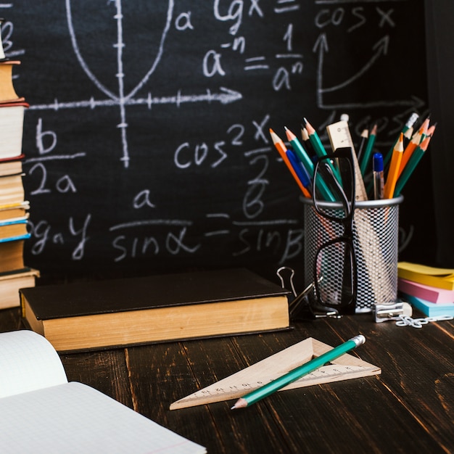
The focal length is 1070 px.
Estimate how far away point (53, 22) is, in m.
1.104
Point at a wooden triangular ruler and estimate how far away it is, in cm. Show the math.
Location: (279, 369)
Endpoints: (170, 405), (376, 366)
Span in the image = sqrt((376 - 170)^2 + (405 - 366)^2) = 210 px
True span ≈ 14.9 cm
Depth = focal length * true span / span in the image = 1070 * 14.9 / 210 = 75.9 cm
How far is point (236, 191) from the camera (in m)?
1.177
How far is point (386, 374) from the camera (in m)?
0.770
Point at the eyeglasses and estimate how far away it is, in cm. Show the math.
Location: (334, 231)
Endpoints: (336, 150), (340, 312)
Span in the image = sqrt((340 - 336)^2 + (312 - 150)^2) = 162 px
True span ≈ 13.6 cm
Depth = focal length * true span / span in the image = 1070 * 13.6 / 162 = 89.8 cm
